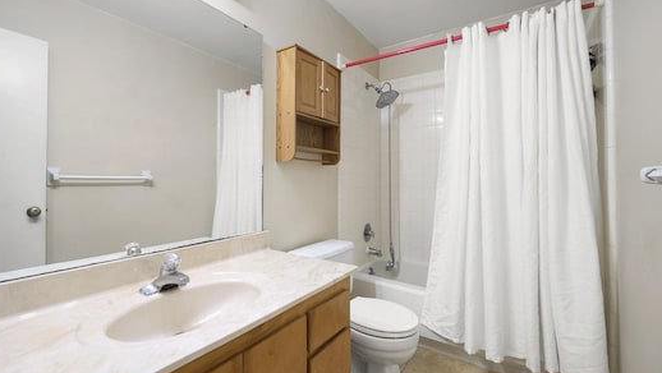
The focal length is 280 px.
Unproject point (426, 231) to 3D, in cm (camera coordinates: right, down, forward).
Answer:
(81, 39, 251)

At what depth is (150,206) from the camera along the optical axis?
3.37 feet

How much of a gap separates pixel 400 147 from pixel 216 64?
1807mm

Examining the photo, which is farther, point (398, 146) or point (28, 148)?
point (398, 146)

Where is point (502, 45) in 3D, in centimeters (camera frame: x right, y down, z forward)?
(92, -77, 160)

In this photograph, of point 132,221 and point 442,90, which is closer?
point 132,221

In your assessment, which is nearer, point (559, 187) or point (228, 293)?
point (228, 293)

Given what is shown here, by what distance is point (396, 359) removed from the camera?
1.38 meters

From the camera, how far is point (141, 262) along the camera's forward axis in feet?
3.16

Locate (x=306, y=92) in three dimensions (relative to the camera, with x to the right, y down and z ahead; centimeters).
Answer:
(-15, -53, 158)

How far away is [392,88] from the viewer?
2.64 meters

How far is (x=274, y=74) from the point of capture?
154cm

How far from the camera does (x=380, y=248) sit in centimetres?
266

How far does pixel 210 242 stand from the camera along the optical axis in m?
1.20

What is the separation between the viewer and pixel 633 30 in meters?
1.12

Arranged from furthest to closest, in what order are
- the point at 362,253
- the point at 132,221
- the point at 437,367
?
the point at 362,253
the point at 437,367
the point at 132,221

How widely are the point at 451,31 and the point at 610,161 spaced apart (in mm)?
1546

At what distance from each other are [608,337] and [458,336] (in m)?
0.65

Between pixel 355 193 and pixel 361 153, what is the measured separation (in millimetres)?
338

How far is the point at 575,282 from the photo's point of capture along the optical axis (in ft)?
4.55

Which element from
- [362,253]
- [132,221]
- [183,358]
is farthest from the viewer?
[362,253]

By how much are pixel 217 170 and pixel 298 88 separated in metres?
0.63

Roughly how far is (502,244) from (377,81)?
5.73ft
